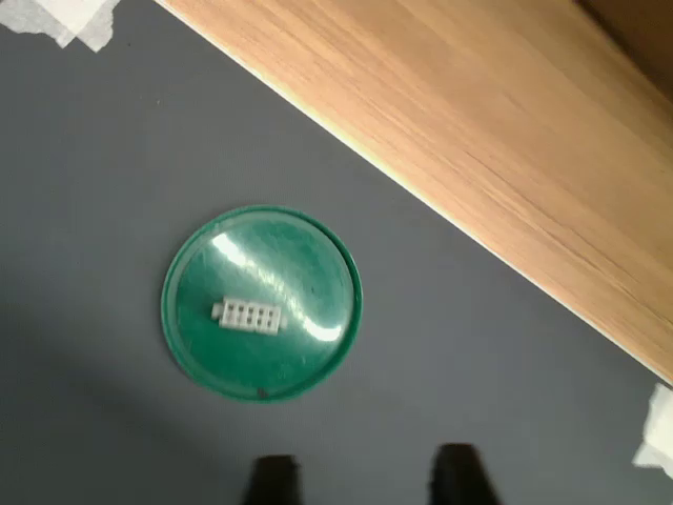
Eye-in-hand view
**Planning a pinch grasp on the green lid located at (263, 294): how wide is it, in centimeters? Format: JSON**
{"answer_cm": 8.9}

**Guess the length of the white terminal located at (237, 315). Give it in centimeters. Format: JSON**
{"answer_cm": 3.3}

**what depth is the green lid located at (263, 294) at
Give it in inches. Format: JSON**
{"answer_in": 11.4}

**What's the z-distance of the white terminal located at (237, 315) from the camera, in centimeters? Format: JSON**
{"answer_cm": 28.3}

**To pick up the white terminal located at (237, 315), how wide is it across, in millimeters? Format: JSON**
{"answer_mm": 14}

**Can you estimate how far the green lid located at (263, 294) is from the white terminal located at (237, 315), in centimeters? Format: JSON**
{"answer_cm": 1.5}

